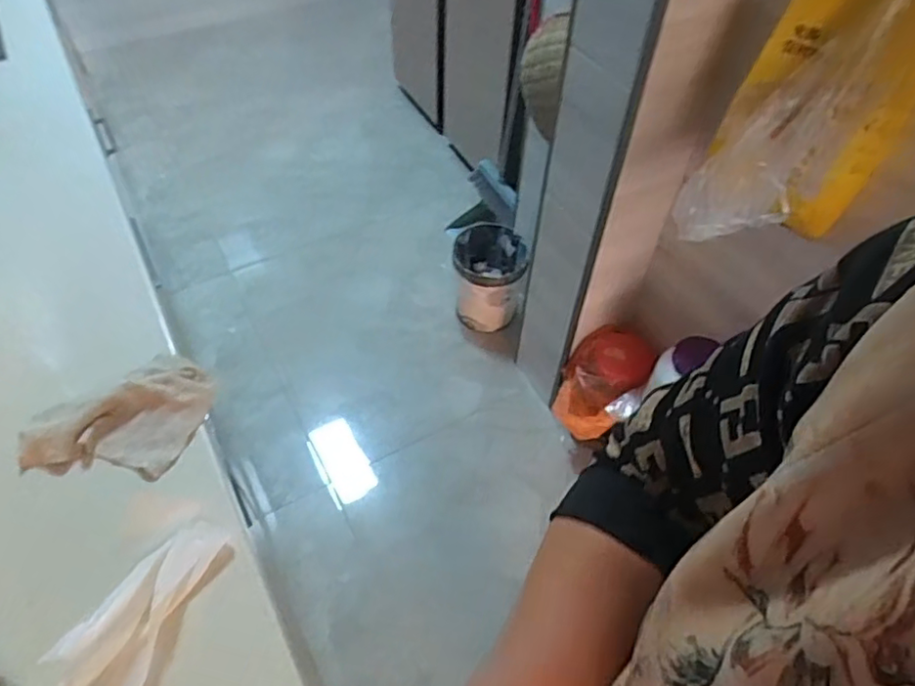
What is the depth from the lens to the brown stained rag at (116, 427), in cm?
67.0
